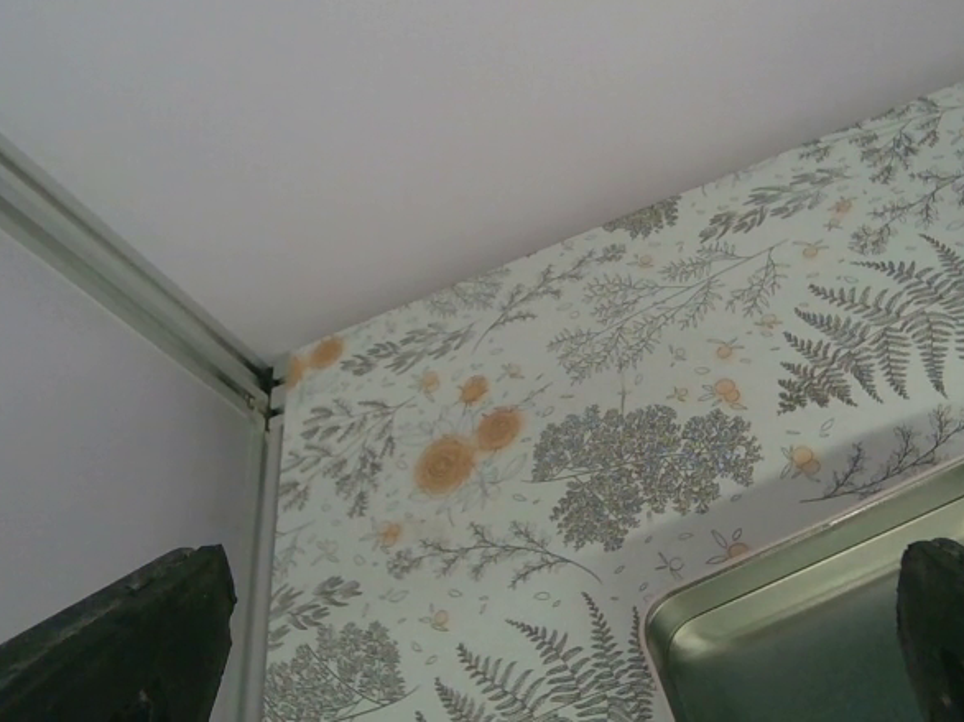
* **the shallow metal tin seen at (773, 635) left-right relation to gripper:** Right
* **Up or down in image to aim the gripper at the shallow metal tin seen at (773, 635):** Down
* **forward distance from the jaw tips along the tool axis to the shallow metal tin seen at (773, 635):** 16.8 centimetres
